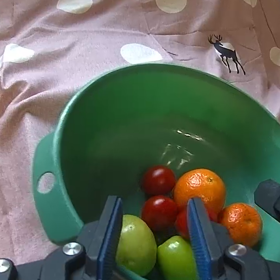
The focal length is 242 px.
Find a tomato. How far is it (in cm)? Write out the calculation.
Location: (158, 179)
Edges: (141, 182), (176, 179)
Size in pixels = sqrt((176 - 141)**2 + (182 - 179)**2) = 35 px
True size ~ 3.1 cm
Distance from the camera = focal length * true size / size in pixels = 242 * 3.1 / 35 = 21.4 cm
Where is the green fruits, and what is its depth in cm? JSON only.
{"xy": [135, 244], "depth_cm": 15.4}
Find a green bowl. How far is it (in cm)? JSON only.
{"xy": [63, 138], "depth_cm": 14.0}
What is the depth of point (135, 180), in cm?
22.2
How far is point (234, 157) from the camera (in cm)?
25.7
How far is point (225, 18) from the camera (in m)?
0.47
